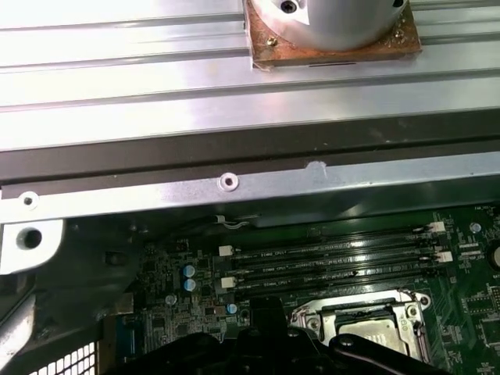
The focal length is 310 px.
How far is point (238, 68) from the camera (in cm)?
27.9
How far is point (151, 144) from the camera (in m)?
0.079
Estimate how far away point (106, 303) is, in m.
0.147
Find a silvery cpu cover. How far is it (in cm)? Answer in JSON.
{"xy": [355, 307], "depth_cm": 21.2}
